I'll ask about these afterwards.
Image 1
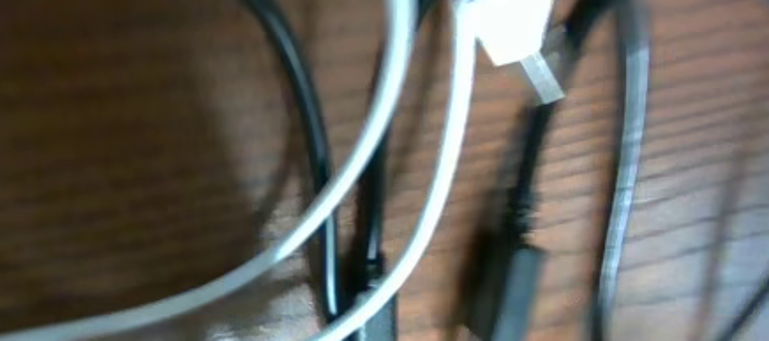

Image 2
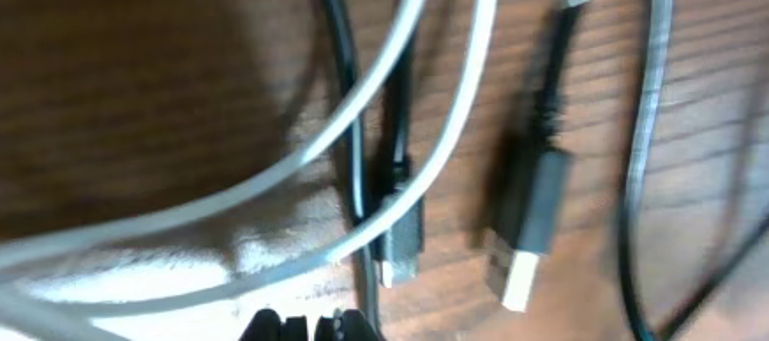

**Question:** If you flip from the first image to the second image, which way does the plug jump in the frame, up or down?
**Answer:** Up

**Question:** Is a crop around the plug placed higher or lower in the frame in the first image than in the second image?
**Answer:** Lower

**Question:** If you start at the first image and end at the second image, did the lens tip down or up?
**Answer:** Down

